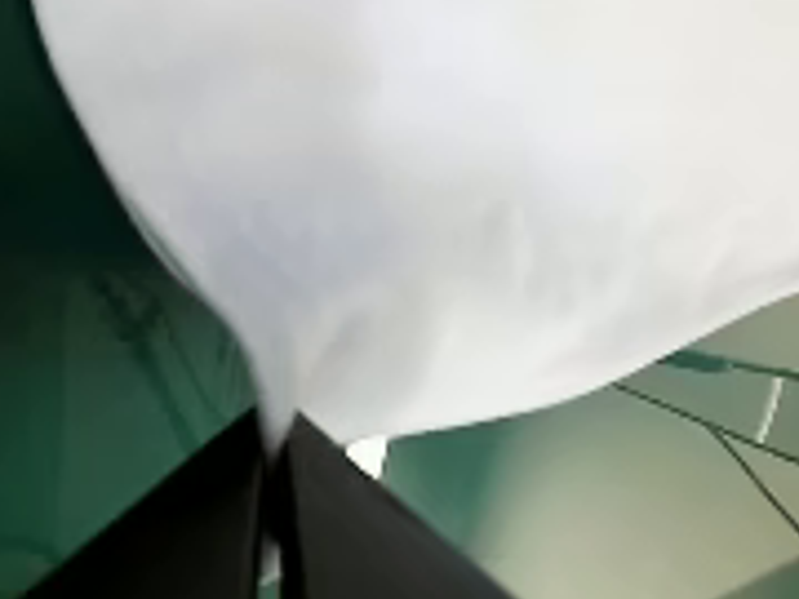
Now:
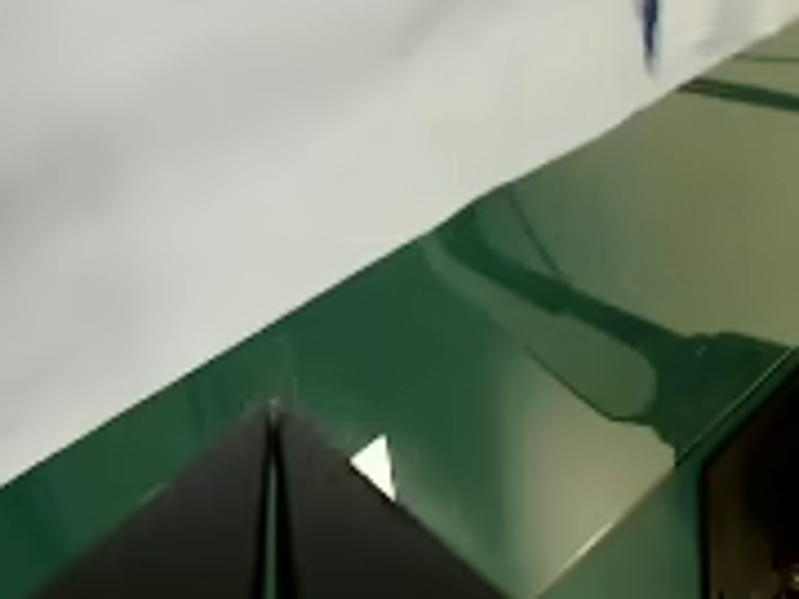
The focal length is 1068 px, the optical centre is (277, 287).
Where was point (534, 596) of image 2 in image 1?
[785, 561]
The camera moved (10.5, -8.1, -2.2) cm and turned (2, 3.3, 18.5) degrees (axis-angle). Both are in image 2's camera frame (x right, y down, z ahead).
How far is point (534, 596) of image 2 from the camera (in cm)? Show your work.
In image 1: (785, 561)
Lens distortion: small
Without the rotation = (785, 561) rotated by (-2, -3.3, -18.5) degrees = (780, 430)
Shift in x = 780 − 534 = 246 px
Pixels from centre = 780 − 277 = 503 px
Depth = (focal length × move right − pixels from centre × move ahead) ÷ shift = (1068 × 10.5 − 503 × (-2.2)) ÷ 246 = (11214 − (-1106.6)) ÷ 246 = 12320.6 ÷ 246 = 50.1 cm
